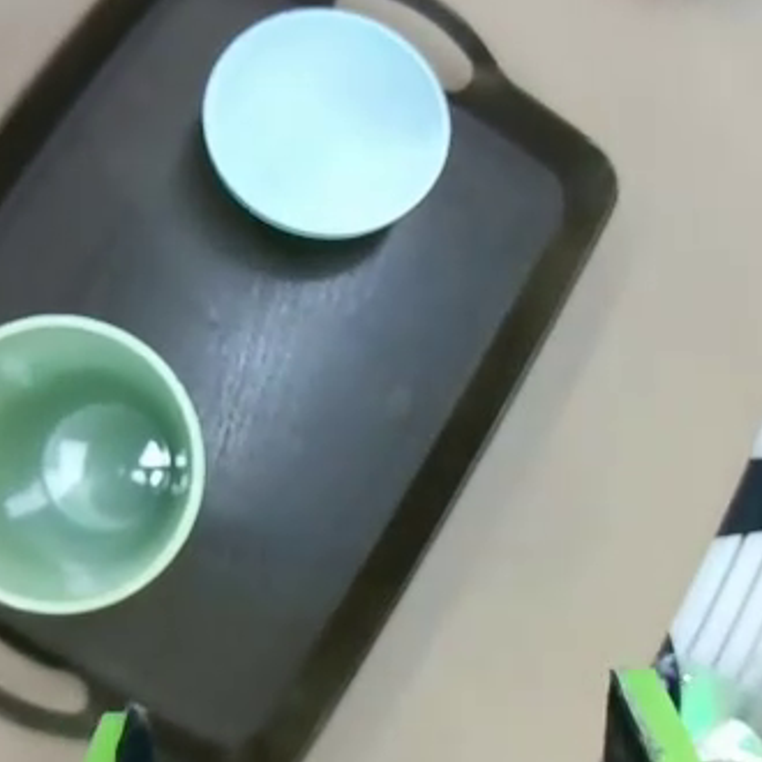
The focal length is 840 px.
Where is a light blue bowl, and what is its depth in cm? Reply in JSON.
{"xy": [326, 116], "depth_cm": 36.9}
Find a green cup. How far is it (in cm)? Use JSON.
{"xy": [58, 451], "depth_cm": 38.7}
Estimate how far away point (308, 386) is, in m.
0.41
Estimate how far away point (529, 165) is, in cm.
44.2
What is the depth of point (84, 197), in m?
0.40
